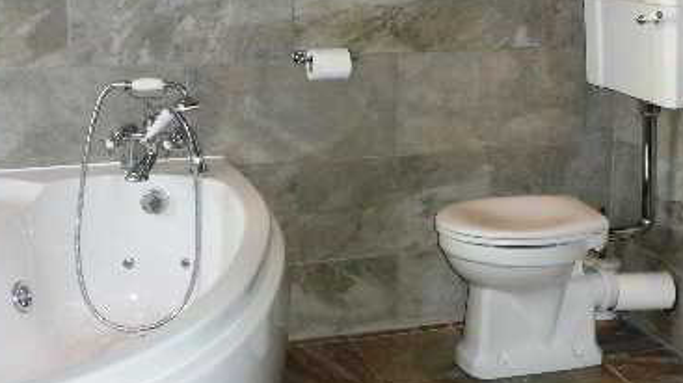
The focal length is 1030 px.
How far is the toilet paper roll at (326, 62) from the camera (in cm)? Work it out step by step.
Edge pixels: (298, 60), (353, 58)
True size ≈ 15.2 cm
Size in the image = √((353 − 298)² + (60 − 58)²) = 55 px
Distance from the camera = focal length × true size / size in the image = 1030 × 15.2 / 55 = 284.7 cm
